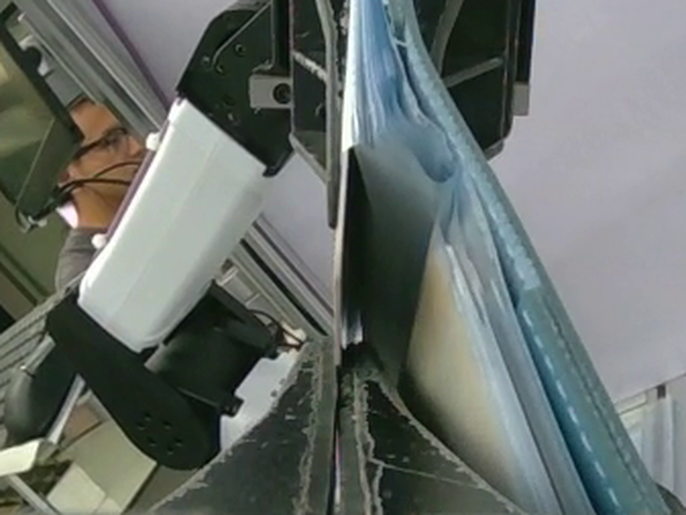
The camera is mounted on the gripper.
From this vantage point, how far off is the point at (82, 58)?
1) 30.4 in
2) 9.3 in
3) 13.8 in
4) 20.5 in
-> 1
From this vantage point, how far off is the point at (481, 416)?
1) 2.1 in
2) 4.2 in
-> 2
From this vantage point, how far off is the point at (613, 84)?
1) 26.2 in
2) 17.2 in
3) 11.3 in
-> 1
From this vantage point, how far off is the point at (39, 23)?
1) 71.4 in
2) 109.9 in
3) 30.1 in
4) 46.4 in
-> 3
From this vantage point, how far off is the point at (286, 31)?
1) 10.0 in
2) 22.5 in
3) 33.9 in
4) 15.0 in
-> 1
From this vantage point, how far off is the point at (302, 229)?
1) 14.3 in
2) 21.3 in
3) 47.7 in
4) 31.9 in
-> 4
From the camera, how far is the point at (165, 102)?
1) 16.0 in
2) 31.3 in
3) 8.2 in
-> 2
